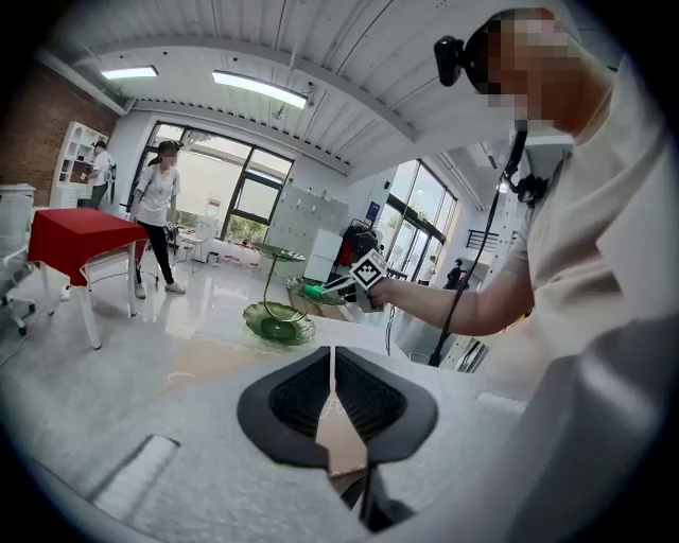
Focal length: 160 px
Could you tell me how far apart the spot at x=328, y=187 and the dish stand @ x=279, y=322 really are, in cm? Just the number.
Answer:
340
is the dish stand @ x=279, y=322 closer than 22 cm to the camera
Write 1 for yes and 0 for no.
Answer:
0
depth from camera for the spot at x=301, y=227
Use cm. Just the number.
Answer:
293
